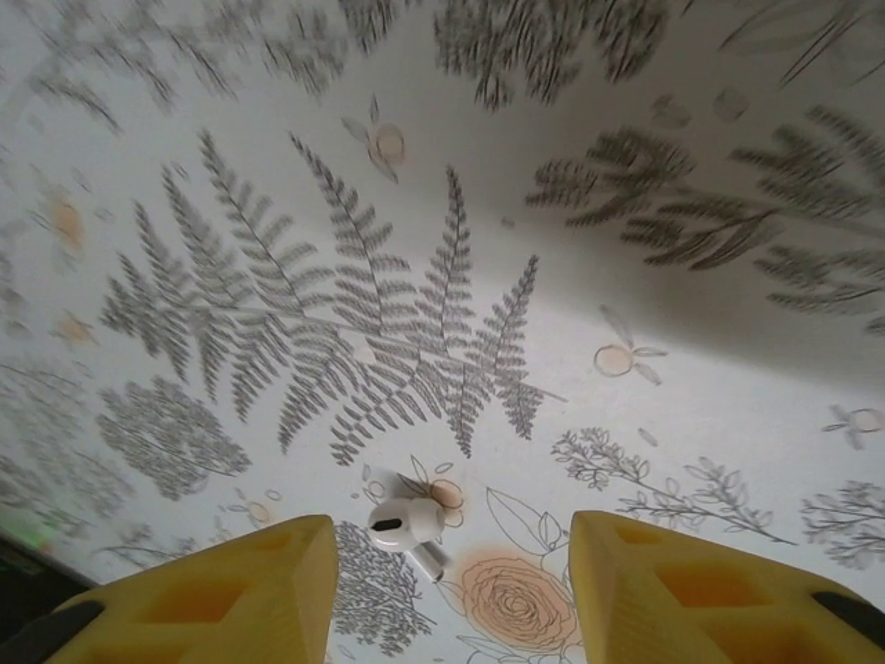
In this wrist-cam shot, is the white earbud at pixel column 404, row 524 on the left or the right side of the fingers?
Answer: Left
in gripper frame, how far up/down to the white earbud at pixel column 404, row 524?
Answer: 0.046 m down
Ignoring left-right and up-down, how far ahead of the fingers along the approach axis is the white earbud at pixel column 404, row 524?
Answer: 0.049 m
